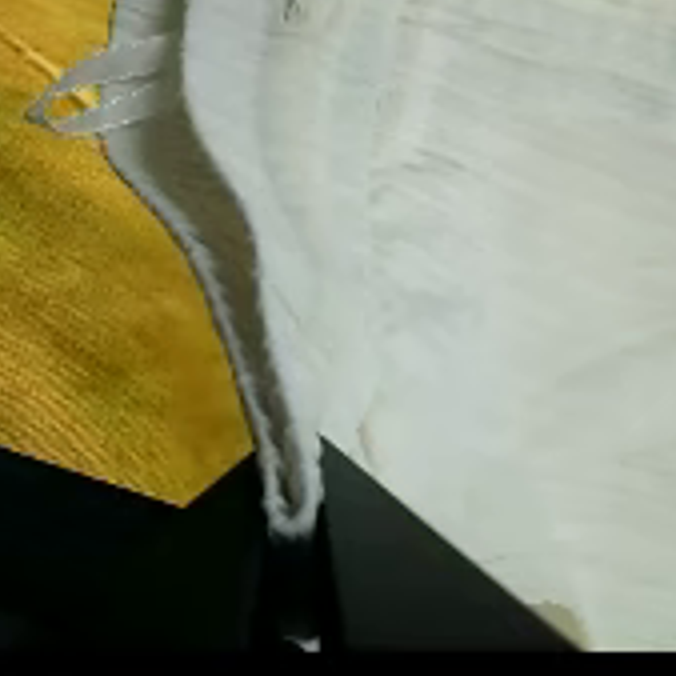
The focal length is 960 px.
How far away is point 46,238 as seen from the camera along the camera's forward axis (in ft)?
0.765

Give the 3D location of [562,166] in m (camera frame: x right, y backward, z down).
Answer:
(0.057, -0.250, -0.044)

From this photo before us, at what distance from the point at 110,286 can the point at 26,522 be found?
0.066m

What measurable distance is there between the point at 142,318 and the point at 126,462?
3.7 cm

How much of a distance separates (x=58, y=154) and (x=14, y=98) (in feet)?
0.055

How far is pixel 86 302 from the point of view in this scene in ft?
0.777

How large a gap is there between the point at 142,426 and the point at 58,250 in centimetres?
4.9

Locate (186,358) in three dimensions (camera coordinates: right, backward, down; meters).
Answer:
(-0.039, -0.242, 0.005)

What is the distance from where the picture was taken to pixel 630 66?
0.822ft

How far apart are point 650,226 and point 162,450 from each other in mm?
140

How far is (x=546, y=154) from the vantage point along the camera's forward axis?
0.248 m

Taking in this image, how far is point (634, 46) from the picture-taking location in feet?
0.820

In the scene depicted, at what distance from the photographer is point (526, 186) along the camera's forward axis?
0.809 feet

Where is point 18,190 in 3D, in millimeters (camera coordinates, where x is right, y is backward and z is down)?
(-78, -231, -36)

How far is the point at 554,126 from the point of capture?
24.8 cm

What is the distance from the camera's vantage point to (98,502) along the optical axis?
247mm

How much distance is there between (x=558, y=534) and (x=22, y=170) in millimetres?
167

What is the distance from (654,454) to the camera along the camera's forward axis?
266 mm
